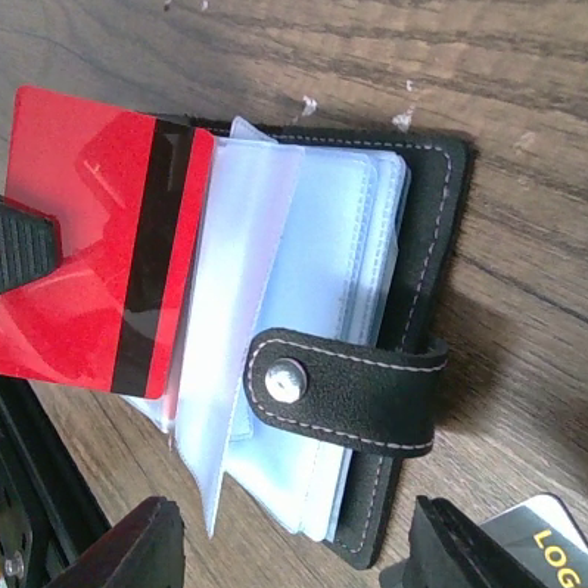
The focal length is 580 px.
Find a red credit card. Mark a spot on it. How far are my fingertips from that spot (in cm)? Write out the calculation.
Where the fingertips would meet: pixel (297, 531), depth ≈ 9.5 cm
Red credit card: pixel (115, 173), depth ≈ 16.2 cm
Forward = object depth − fingertip depth = 16.2 − 9.5 = 6.7 cm
Right of the fingertips ≈ -5.0 cm
Down from the fingertips ≈ -7.7 cm
Distance = √(forward² + right² + down²) = √(6.7² + (-5.0)² + (-7.7)²) = 11.4 cm
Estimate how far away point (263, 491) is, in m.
0.152
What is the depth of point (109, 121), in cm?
15.8
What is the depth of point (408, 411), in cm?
11.3
